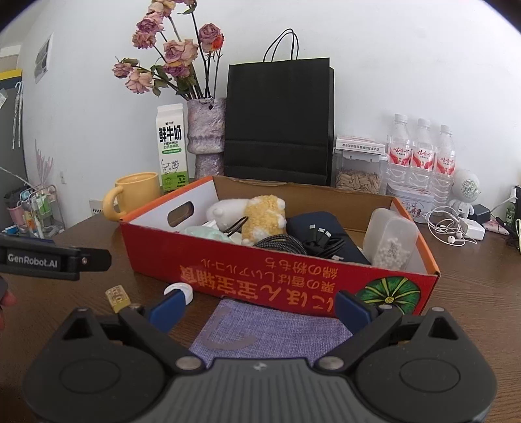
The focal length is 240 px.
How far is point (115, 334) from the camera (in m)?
0.075
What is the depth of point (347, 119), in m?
0.530
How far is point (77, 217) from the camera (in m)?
1.240
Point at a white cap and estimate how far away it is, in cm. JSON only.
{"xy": [422, 122], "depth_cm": 43.3}
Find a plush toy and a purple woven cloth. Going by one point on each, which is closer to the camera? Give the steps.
Plush toy: pixel (264, 210), depth ≈ 31.9 cm
Purple woven cloth: pixel (270, 334), depth ≈ 19.5 cm
Compare the depths: 19.5 < 31.9
Answer: purple woven cloth
